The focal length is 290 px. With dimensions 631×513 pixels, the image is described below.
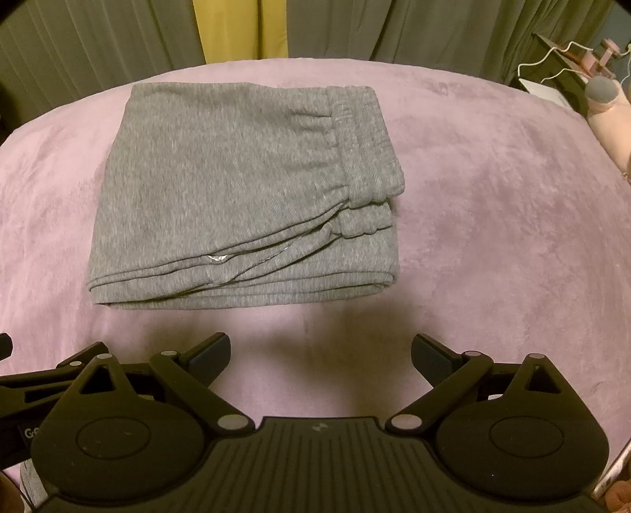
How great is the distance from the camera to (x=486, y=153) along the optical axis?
0.35m

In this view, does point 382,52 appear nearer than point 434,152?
No

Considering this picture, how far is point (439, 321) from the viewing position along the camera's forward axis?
278 mm

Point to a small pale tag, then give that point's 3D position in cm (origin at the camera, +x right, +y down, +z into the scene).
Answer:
[216,259], at (-8.8, -1.1, 23.9)

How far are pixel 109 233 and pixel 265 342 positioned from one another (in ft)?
0.63

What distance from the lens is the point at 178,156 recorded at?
10.68 inches

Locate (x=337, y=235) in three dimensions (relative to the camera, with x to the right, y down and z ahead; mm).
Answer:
(16, -33, 267)

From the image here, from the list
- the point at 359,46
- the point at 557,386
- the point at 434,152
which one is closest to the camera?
the point at 557,386

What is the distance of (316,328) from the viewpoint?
0.27 metres

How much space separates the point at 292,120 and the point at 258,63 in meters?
0.25

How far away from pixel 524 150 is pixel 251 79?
0.45 meters

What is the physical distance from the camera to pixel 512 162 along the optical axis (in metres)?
0.35

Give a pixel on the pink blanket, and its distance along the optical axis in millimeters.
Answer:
[492, 220], 317 millimeters

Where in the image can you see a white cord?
[542,62]

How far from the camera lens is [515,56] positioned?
801mm

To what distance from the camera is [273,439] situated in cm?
5.3

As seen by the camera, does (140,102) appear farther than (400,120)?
No

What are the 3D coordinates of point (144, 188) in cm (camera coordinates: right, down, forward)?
(-17.7, -8.4, 25.2)

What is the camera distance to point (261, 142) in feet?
0.91

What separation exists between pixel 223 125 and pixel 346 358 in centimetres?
27.3
